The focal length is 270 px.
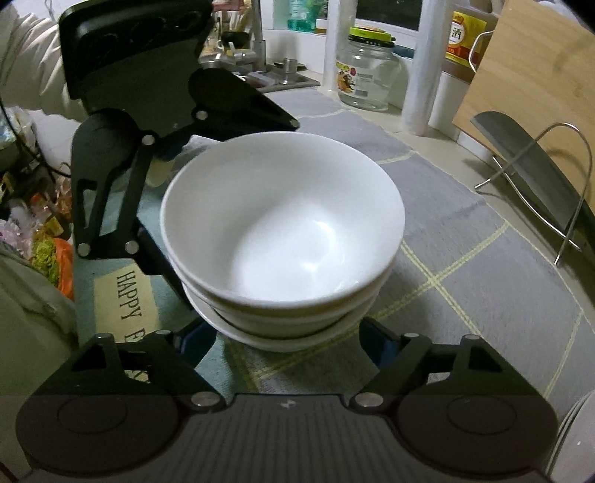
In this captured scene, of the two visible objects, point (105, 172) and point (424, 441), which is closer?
point (424, 441)

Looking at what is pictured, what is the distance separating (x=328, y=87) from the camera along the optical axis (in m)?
0.490

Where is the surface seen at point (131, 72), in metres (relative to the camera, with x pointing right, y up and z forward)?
(-0.096, 0.112, 0.122)

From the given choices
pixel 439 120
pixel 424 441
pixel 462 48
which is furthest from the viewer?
pixel 439 120

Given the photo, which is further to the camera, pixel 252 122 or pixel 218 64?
pixel 218 64

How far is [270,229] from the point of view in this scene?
15.8cm

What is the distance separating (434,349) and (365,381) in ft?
0.256

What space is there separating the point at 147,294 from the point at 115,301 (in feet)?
0.094

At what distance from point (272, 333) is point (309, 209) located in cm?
7.8

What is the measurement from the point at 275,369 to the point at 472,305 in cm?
15.9

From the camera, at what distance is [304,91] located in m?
0.468

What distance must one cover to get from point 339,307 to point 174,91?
15.9cm

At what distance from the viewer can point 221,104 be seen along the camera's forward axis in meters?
0.158

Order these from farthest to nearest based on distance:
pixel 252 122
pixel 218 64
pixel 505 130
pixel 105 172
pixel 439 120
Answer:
pixel 218 64, pixel 439 120, pixel 505 130, pixel 252 122, pixel 105 172

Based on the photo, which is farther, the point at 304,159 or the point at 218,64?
the point at 218,64

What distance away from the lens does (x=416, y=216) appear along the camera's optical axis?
24.5 cm

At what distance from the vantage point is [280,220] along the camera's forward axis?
159 mm

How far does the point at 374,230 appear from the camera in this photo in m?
0.131

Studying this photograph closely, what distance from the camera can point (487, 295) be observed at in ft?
0.617

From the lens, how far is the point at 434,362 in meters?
0.084

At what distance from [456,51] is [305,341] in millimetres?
477

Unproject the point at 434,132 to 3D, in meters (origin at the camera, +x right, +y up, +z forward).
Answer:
(0.250, 0.208, 0.393)

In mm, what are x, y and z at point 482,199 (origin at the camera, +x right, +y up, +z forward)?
(237, 66, 272)
